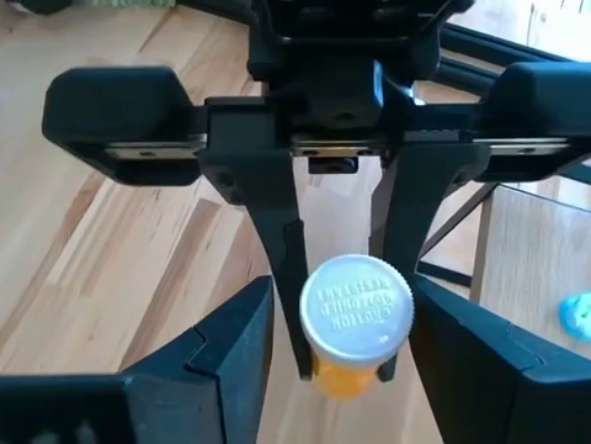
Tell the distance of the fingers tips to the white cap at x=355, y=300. 21 millimetres
